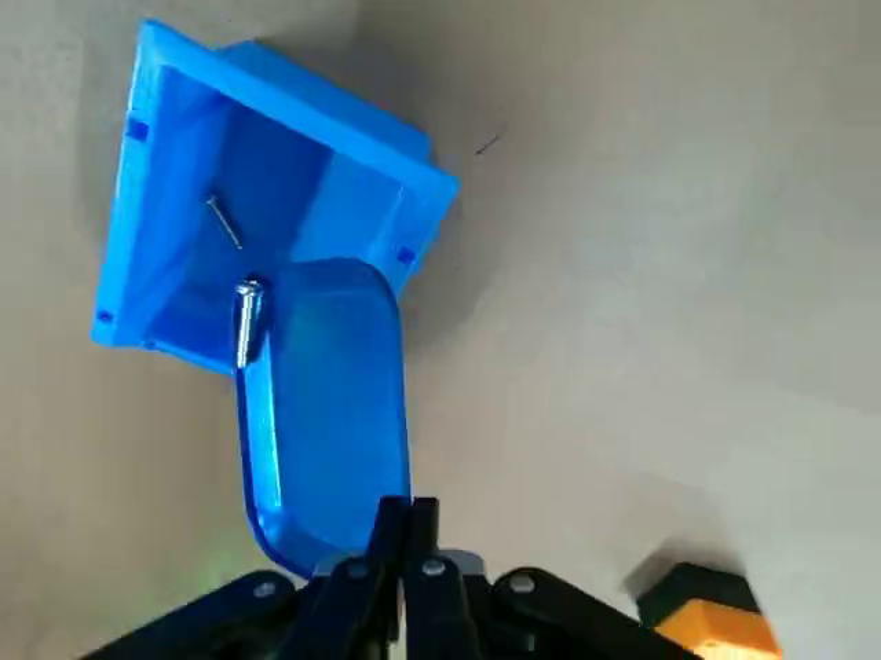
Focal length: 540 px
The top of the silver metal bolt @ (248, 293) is 129 mm above the work surface.
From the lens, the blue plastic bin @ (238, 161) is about 263 mm away.
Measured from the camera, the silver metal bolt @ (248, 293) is 168 mm away.
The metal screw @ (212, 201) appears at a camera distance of 273 mm.
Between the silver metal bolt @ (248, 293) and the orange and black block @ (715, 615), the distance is 447 mm.
